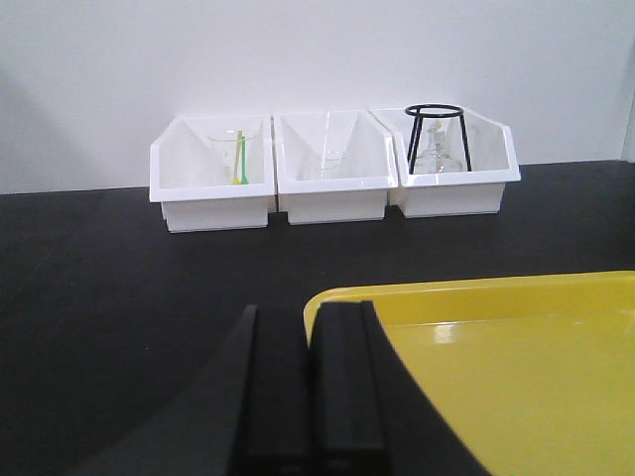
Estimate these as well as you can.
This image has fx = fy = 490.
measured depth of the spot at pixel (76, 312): 18.9 in
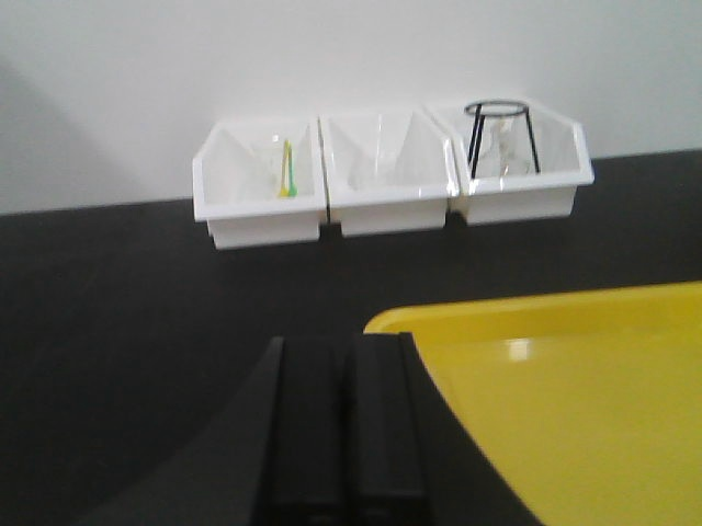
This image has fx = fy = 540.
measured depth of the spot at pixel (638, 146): 34.7 in
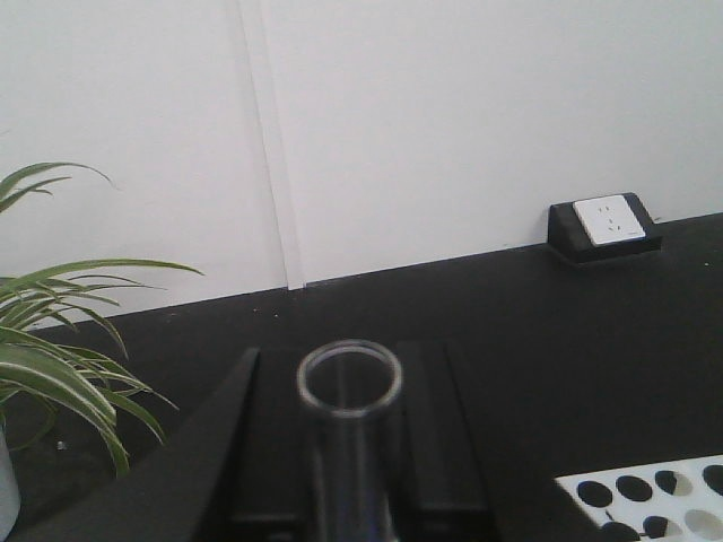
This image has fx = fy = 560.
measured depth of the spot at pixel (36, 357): 16.1 in
